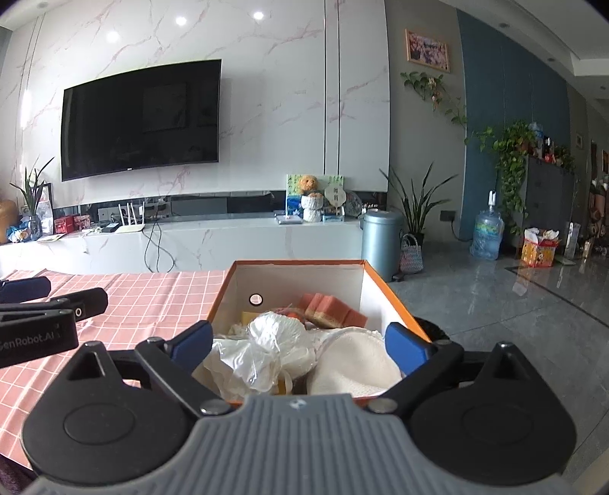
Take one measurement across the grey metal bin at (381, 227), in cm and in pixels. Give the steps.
Actual size ~ 22.5 cm
Edges: (362, 243), (399, 247)
Size in the image = sqrt((399 - 362)**2 + (247 - 243)**2) = 37 px
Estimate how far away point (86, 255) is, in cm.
150.4
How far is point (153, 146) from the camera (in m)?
1.544
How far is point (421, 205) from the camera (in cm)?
186.4
